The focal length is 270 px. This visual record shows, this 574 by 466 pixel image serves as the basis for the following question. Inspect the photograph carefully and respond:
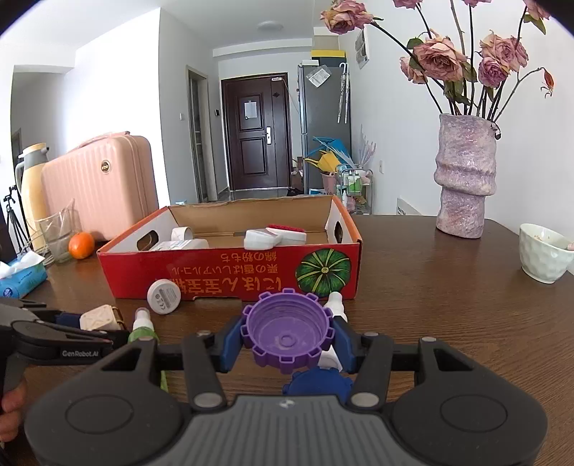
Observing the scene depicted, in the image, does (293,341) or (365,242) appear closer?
(293,341)

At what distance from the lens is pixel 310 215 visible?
1.603ft

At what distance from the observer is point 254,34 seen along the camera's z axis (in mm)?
2991

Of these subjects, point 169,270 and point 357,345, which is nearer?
point 357,345

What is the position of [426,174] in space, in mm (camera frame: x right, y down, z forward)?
(621, -384, 1044)

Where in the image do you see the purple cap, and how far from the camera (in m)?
(287, 332), 0.137 m

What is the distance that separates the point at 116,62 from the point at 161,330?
11.099ft

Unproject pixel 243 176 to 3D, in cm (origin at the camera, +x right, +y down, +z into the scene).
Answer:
(-80.9, -152.5, 471.4)

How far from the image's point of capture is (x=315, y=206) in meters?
0.480

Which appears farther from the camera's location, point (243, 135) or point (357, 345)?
point (243, 135)

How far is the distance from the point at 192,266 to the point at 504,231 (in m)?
0.674

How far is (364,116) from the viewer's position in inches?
79.95

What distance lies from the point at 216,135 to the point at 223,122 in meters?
0.490

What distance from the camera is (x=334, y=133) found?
9.000ft

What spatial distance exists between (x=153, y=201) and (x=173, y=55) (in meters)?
3.019

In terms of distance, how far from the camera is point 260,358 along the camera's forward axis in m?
0.115

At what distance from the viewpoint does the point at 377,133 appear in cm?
171.9

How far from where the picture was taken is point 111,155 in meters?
0.428
